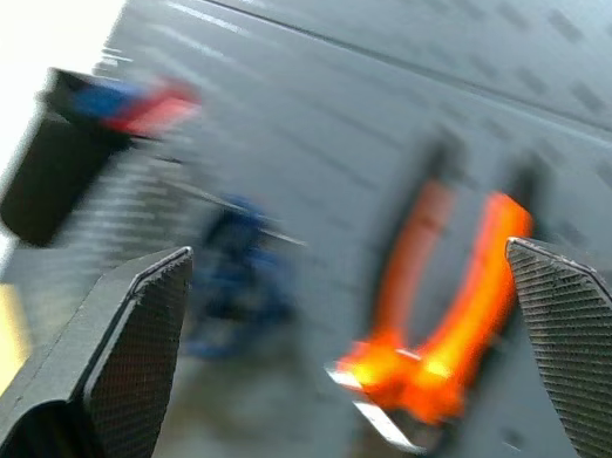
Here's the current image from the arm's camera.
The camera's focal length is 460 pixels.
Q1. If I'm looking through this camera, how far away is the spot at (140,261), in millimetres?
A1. About 87mm from the camera.

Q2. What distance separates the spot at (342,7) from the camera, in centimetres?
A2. The camera is 29.4cm from the spot at (342,7).

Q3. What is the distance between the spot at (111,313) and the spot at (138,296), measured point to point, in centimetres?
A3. Looks like 0.6cm.

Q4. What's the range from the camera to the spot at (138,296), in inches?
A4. 2.9in from the camera.

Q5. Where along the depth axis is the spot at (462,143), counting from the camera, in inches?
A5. Depth: 8.5in.

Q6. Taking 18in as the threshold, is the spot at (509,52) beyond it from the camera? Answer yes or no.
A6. No

